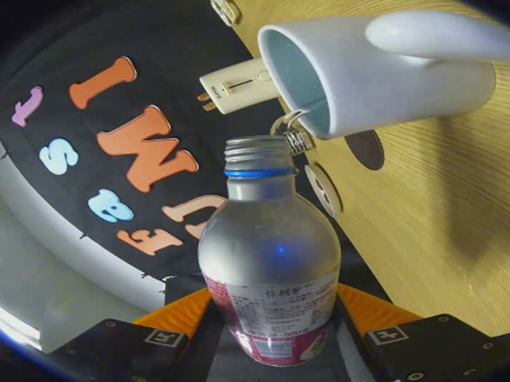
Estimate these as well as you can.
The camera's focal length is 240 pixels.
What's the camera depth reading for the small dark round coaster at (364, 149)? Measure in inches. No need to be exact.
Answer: 12
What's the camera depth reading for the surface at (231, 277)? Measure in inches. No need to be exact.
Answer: 4
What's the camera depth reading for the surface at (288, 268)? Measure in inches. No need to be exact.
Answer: 3
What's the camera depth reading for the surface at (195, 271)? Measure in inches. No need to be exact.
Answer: 51
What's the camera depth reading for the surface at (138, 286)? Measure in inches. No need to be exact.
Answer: 54
